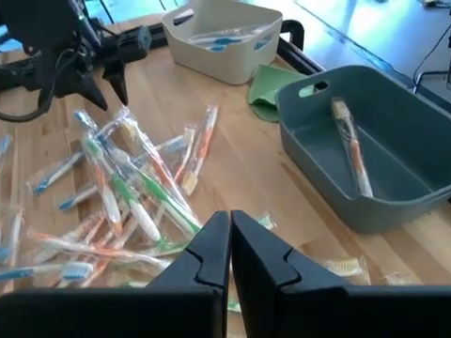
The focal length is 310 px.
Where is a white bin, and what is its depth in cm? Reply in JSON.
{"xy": [230, 65], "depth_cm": 49.9}
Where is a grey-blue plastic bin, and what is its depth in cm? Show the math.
Location: (427, 156)
Edges: (314, 185), (419, 99)
Apparent span = √((419 - 314)² + (185 - 99)²) = 136 px
True span ≈ 15.3 cm
Depth = focal length · true span / apparent span = 310 · 15.3 / 136 = 34.9 cm
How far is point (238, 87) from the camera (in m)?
0.526
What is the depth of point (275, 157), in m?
0.413
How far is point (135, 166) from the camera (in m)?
0.382
